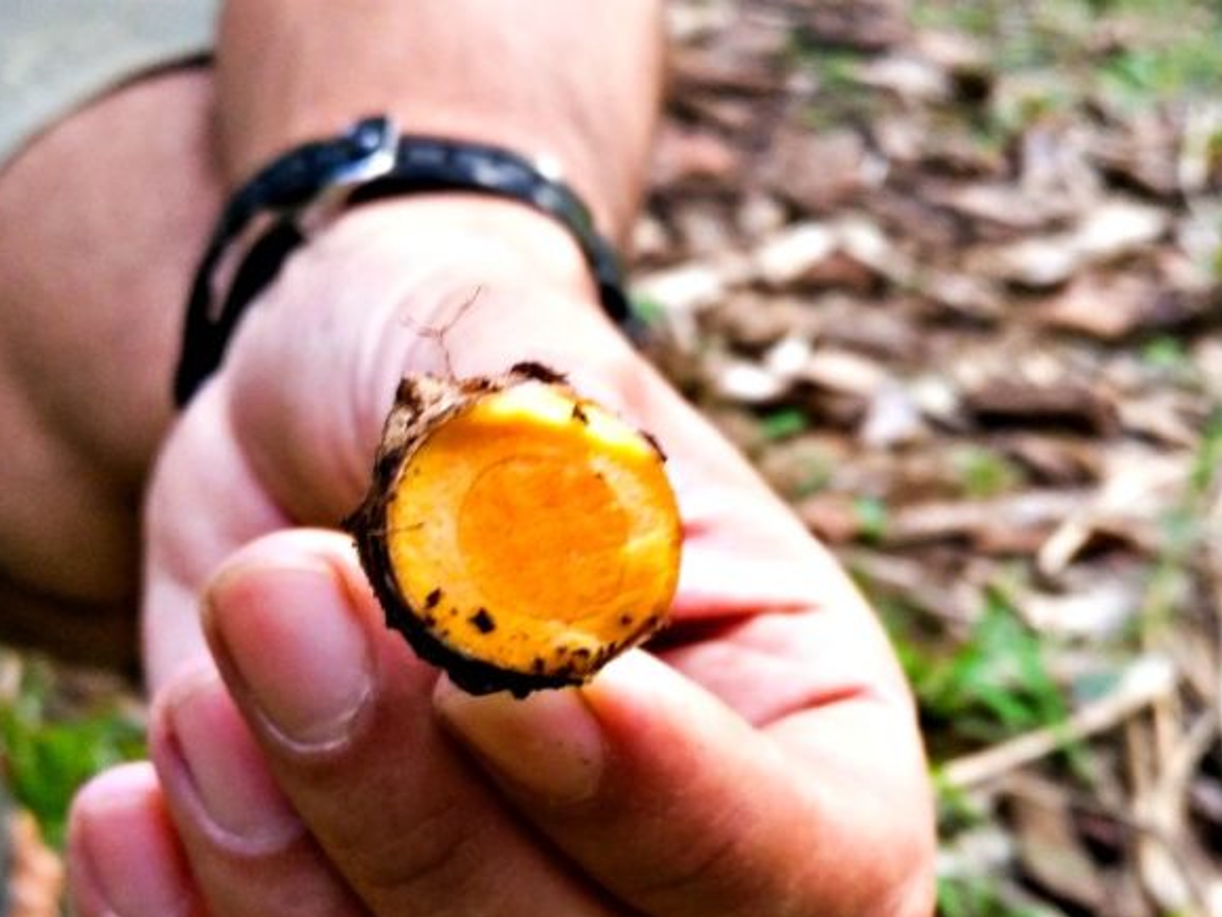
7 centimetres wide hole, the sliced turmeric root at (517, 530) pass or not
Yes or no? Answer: Yes
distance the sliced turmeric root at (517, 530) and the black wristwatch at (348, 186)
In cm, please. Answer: Approx. 13.7 centimetres
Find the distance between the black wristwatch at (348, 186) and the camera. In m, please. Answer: Approx. 0.380 metres
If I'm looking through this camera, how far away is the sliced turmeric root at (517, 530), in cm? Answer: Approx. 26.2 centimetres
